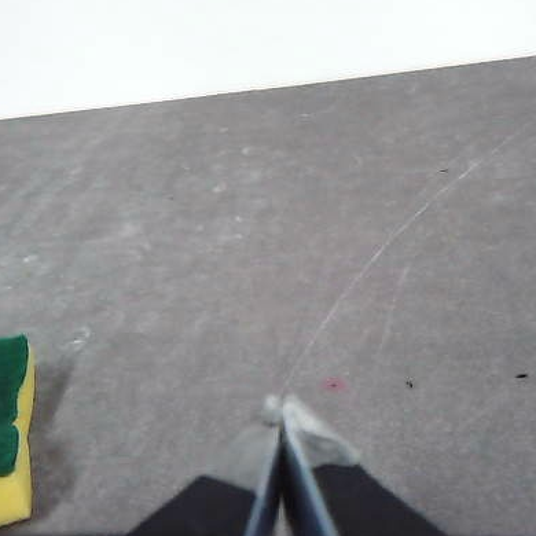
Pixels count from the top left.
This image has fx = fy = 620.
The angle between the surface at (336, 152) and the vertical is 90 degrees.
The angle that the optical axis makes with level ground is 32 degrees.
